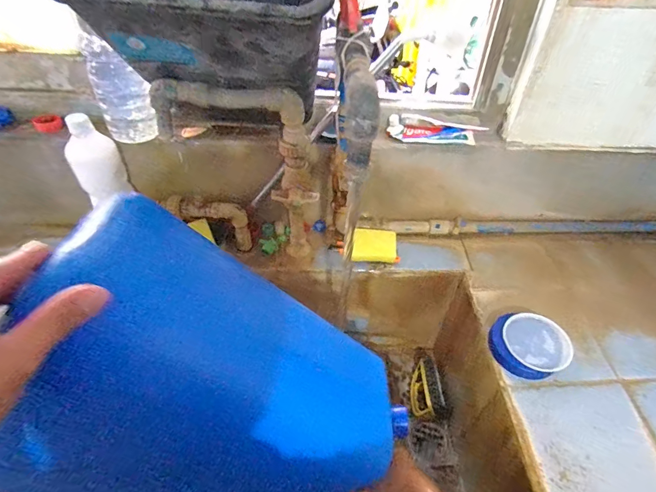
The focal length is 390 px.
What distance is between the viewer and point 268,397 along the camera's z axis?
464 millimetres

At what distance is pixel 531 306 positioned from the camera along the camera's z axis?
0.68 m

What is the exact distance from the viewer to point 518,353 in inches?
24.06

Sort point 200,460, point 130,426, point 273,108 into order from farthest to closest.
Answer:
point 273,108 → point 200,460 → point 130,426

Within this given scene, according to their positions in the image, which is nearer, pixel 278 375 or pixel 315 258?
pixel 278 375

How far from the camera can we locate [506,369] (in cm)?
61.6

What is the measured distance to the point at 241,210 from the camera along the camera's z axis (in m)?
0.77

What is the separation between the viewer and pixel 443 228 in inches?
32.76

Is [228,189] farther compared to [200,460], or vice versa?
[228,189]

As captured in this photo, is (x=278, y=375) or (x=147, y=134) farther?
(x=147, y=134)

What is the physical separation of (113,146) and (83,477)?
0.52 metres

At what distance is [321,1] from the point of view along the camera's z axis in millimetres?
389

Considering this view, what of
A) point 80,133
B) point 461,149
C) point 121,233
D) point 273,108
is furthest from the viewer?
point 461,149

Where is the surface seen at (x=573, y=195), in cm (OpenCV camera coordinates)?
(53.1, -10.9, 78.9)

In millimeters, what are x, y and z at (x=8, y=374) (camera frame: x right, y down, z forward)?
(-180, 73, 239)

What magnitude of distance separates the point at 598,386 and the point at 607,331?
0.12m

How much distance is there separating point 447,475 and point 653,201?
756 mm

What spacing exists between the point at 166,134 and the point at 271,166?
19.1 cm

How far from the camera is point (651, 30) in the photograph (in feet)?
1.92

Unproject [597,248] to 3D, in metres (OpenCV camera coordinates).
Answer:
(0.615, 0.005, 0.824)

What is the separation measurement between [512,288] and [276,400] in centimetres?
50.3

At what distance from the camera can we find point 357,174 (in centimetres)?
41.4

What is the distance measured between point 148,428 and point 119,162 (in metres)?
0.49
